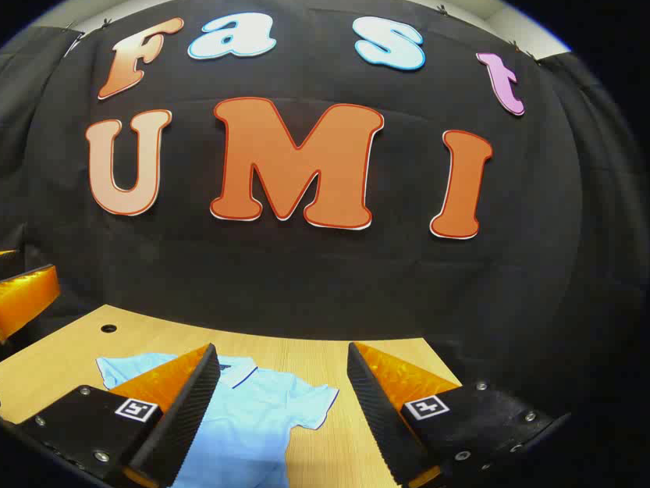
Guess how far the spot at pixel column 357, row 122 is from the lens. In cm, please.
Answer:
The camera is 48.7 centimetres from the spot at pixel column 357, row 122.
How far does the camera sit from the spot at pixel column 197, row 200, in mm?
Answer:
Depth: 504 millimetres.
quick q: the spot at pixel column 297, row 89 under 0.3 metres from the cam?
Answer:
nope
